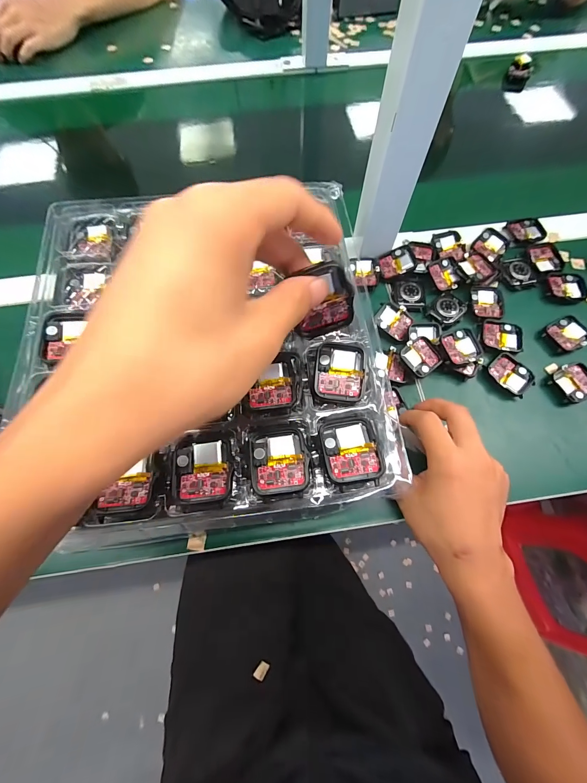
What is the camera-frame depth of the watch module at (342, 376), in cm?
22.5
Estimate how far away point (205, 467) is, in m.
0.197
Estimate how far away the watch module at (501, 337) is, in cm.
34.6
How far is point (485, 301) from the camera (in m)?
0.359
